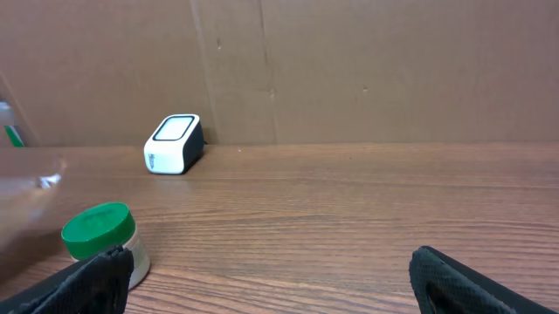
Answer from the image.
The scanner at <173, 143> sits 56 centimeters from the camera.
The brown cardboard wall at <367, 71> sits 55 centimeters from the camera.
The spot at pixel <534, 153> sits 49 centimeters from the camera.
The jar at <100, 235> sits 28 centimeters from the camera.
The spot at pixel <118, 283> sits 8 centimeters from the camera.
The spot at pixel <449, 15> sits 48 centimeters from the camera.
